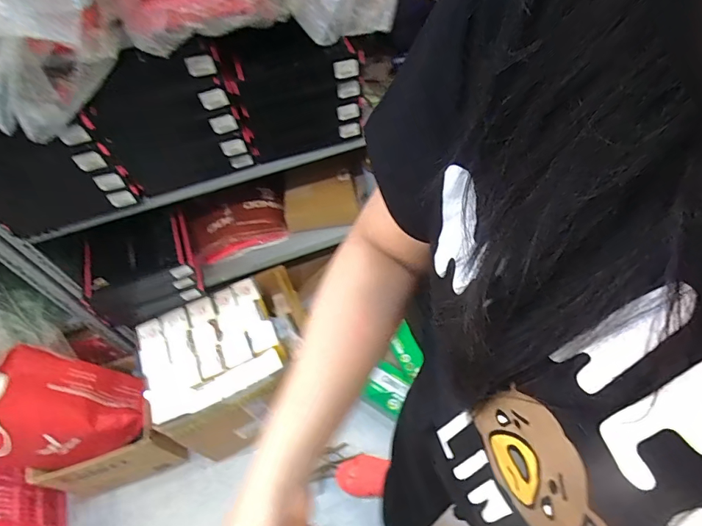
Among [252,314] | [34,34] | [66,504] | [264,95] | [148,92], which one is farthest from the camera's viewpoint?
[66,504]

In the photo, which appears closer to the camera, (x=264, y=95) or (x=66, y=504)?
(x=264, y=95)

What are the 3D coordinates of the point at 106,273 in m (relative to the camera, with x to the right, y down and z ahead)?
(-0.585, 0.025, 1.033)

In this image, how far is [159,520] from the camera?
1.261 m

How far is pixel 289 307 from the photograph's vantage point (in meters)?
1.298

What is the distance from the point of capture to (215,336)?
1.104 m

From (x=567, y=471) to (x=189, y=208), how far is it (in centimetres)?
112.8

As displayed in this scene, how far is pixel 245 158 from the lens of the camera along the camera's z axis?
904 mm

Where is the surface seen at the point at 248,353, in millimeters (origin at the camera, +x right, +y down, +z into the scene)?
(-259, 231, 1068)

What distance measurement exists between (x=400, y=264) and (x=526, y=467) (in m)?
0.187

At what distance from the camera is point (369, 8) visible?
2.258ft

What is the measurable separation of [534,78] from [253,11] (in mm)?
636

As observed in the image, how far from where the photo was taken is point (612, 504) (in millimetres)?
190

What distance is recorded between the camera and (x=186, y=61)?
2.365ft

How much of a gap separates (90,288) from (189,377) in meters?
0.305

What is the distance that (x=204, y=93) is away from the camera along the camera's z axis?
768 mm

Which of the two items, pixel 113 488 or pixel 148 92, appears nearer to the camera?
pixel 148 92

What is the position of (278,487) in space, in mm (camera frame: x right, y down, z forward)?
(-58, 180, 334)

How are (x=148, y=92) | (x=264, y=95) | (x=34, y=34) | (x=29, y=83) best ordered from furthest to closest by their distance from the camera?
(x=264, y=95) > (x=148, y=92) > (x=29, y=83) > (x=34, y=34)

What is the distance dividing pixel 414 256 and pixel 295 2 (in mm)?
564

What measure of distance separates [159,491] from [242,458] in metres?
0.253

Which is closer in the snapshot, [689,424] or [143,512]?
[689,424]

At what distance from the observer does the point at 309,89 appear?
0.811m
